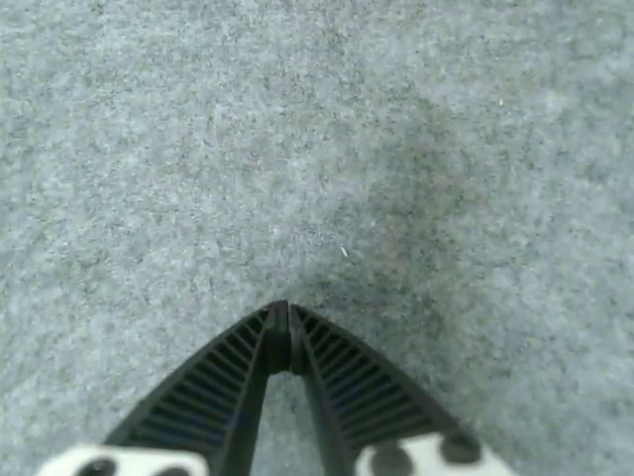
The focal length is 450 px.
The spot at <172, 68> sits 7.4 in from the camera.
The depth of the spot at <95, 106> is 7.2 in.
The spot at <400, 307> is at a depth of 6.3 in.
